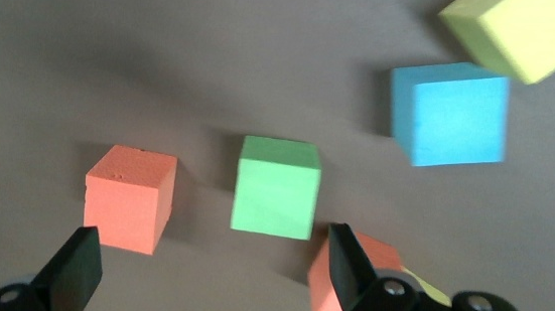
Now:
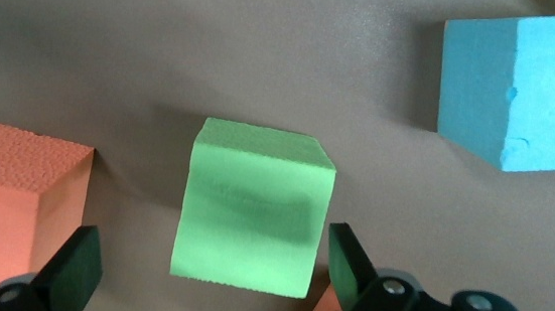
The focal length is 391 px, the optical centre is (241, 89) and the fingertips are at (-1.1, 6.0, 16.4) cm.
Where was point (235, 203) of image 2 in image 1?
[265, 190]
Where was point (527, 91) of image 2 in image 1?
[427, 122]
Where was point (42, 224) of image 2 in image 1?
[159, 206]
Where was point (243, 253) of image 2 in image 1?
[271, 217]
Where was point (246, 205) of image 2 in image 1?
[271, 191]
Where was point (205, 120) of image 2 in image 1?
[245, 138]
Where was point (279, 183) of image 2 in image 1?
[289, 179]
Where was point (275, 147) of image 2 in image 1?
[287, 156]
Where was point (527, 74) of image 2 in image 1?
[426, 113]
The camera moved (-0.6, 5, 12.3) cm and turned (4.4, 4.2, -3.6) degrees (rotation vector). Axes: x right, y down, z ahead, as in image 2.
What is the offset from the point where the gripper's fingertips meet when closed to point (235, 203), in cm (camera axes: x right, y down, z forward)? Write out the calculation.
Match in image 1: (265, 190)
Lens distortion: small
With the camera's turn undone = (265, 190) rotated by (-4.4, -4.2, 3.6) degrees = (229, 223)
Shift in y = 223 - 203 = 20 px
Pixels from centre = 223 - 89 = 134 px
Depth = (focal length * move down - pixels from centre * move ahead) / shift = (391 * 5 - 134 * 12.3) / 20 = (1955 - 1648.2) / 20 = 306.8 / 20 = 15.3 cm
Right of the camera = (x - centre x) * depth / focal length = (235 - 241) * 15.3 / 391 = -0.2 cm
Down from the camera = (y - centre y) * depth / focal length = (203 - 89) * 15.3 / 391 = 4.5 cm
Offset = (right, down, depth) - fingertips = (-0.2, 4.5, 15.3) - (-1.1, 6.0, 16.4) = (0.9, -1.5, -1.1) cm
Would the fingertips close on that exact spot? maybe
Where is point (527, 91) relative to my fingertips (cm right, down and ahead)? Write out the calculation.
Match in image 1: (427, 122)
Lens distortion: small
With the camera's turn undone = (427, 122) rotated by (-4.4, -4.2, 3.6) degrees = (391, 162)
Shift in x = 391 - 527 = -136 px
Pixels from centre = 391 - 241 = 150 px
Depth = (focal length * move right - pixels from centre * move ahead) / shift = (391 * (-0.6) - 150 * 12.3) / (-136) = (-234.6 - 1845) / (-136) = -2079.6 / (-136) = 15.3 cm
Right of the camera = (x - centre x) * depth / focal length = (527 - 241) * 15.3 / 391 = 11.2 cm
Down from the camera = (y - centre y) * depth / focal length = (91 - 89) * 15.3 / 391 = 0.1 cm
Offset = (right, down, depth) - fingertips = (11.2, 0.1, 15.3) - (-1.1, 6.0, 16.4) = (12.3, -5.9, -1.1) cm
Would the fingertips close on that exact spot? no
